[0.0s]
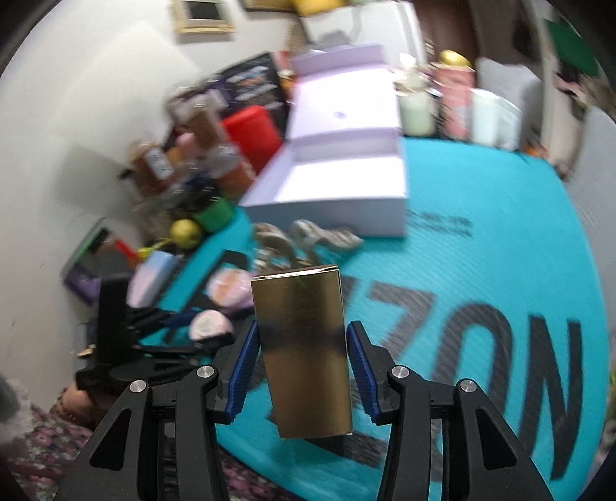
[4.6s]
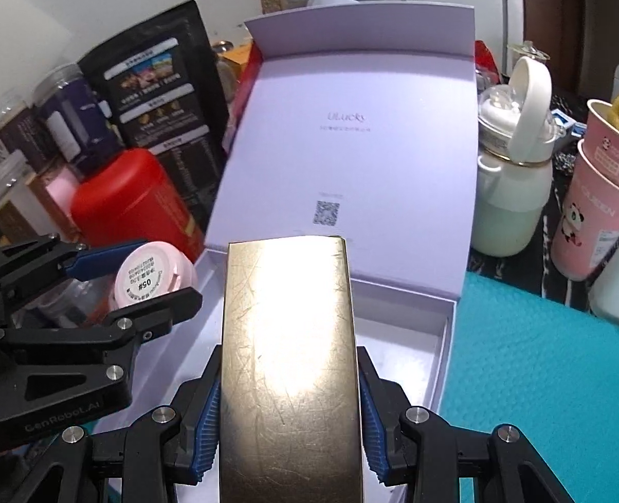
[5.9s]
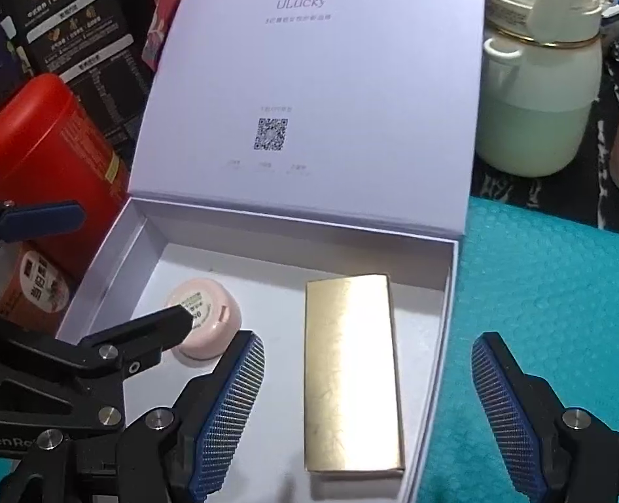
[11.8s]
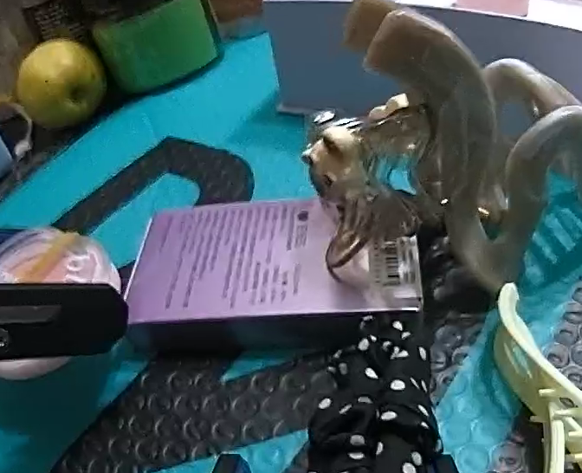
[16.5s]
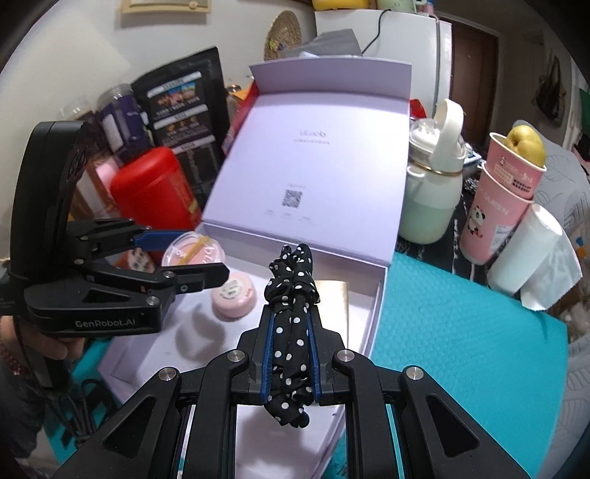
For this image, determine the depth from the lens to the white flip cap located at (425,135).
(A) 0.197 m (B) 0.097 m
A
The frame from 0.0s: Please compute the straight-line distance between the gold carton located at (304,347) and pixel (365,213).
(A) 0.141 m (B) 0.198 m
B
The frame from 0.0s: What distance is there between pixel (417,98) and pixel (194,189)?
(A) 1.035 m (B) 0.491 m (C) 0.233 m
B
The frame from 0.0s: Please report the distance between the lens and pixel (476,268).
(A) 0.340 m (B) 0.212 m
B
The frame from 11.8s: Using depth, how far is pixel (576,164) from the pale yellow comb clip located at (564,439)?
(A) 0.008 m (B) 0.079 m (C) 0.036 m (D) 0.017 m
B
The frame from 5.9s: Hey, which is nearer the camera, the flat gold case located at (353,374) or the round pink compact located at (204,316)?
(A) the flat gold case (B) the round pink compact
A
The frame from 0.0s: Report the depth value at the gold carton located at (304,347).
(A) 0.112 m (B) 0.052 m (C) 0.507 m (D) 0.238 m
A
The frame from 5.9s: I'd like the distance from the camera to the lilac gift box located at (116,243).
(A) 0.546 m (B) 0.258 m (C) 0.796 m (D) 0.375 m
B
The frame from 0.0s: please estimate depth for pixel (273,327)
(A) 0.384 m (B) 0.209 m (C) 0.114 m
C
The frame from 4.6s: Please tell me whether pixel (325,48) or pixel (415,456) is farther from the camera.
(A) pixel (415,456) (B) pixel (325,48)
B
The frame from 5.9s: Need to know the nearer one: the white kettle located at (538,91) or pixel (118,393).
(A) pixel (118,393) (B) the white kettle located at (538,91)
A
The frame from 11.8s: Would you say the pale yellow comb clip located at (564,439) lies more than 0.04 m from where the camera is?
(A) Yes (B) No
A
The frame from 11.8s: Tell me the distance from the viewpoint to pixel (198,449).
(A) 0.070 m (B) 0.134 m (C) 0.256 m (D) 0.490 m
B
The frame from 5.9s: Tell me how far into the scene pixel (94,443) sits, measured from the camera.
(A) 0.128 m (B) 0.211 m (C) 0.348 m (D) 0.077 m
D
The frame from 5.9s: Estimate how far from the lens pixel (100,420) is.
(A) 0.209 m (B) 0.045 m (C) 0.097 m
C
